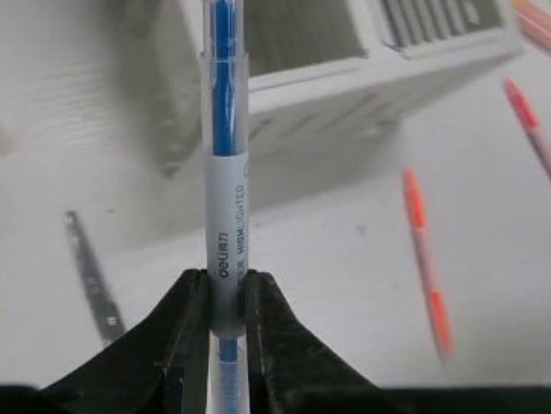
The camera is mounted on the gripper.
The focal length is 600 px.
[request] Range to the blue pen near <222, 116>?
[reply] 12.6 centimetres.
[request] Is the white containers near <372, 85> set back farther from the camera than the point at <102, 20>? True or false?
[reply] False.
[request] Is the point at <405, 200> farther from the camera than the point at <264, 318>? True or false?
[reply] True.
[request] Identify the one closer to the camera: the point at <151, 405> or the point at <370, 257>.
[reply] The point at <151, 405>.
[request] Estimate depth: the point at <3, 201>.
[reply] 35.3 centimetres.
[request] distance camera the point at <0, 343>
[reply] 34.0 centimetres.
